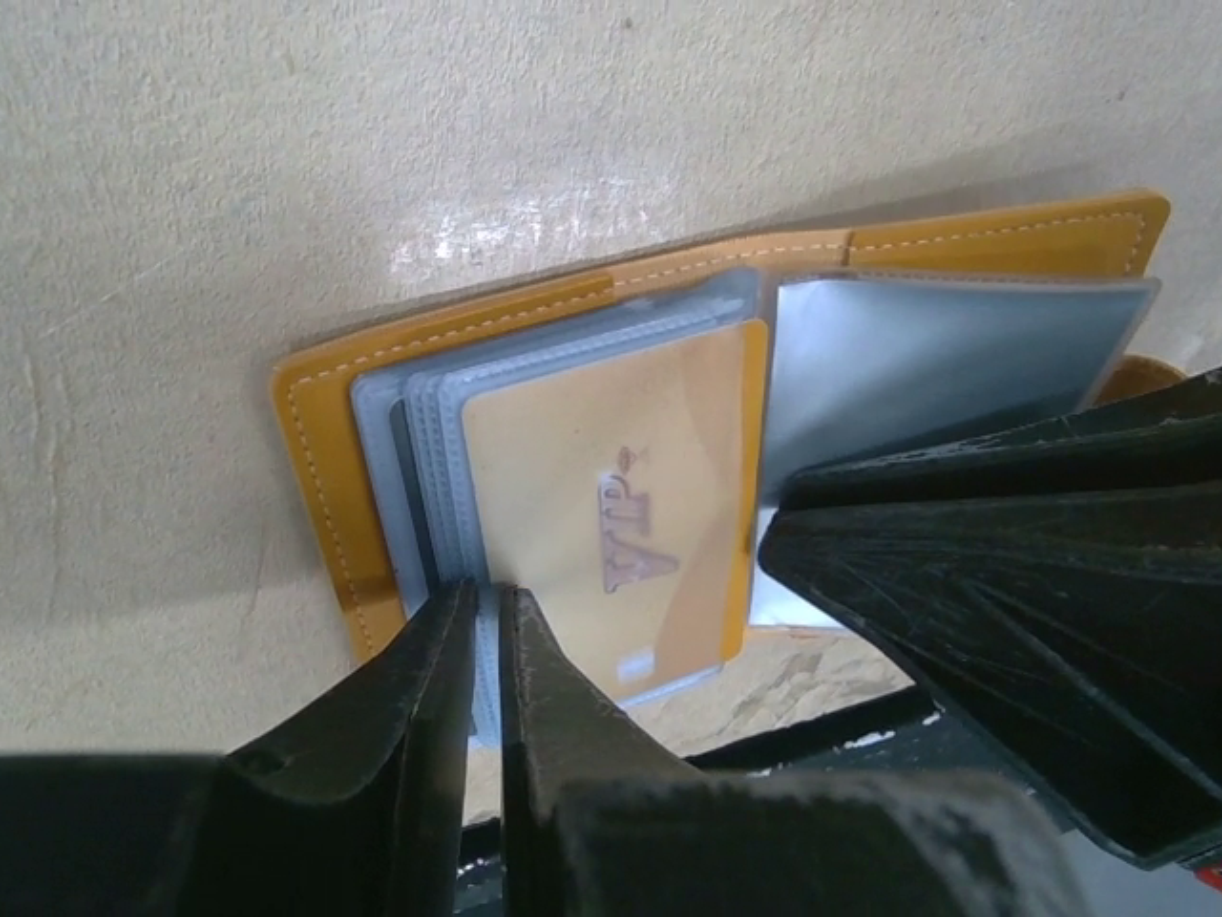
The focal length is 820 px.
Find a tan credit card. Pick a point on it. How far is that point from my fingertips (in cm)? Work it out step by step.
Where the fingertips would meet: pixel (485, 601), depth ≈ 14.8 cm
Tan credit card: pixel (615, 444), depth ≈ 14.0 cm
Ahead = object depth − fingertip depth = 14.0 − 14.8 = -0.8 cm
Right of the fingertips ≈ 2.2 cm
Down from the fingertips ≈ -2.8 cm
Distance = √(ahead² + right² + down²) = √((-0.8)² + 2.2² + (-2.8)²) = 3.6 cm
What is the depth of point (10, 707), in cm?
14.7
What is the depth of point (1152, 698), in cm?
12.4
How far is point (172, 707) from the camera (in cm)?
15.9
